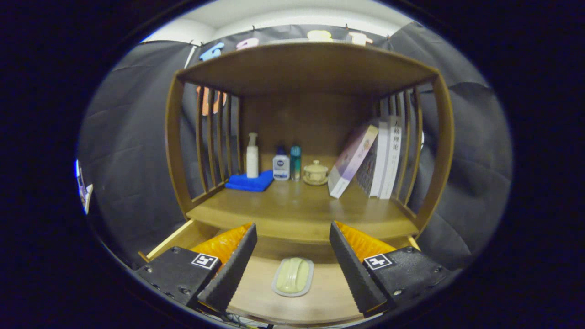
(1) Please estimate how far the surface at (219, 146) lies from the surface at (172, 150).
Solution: about 18.5 centimeters
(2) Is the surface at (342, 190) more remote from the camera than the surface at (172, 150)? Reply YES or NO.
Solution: YES
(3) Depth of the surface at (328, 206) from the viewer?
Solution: about 34.2 centimeters
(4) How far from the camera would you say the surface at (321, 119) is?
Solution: about 47.9 centimeters
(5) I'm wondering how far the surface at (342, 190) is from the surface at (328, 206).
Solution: about 6.8 centimeters
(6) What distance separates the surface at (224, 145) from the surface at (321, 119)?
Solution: about 34.4 centimeters
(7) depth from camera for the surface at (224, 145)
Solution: about 44.5 centimeters
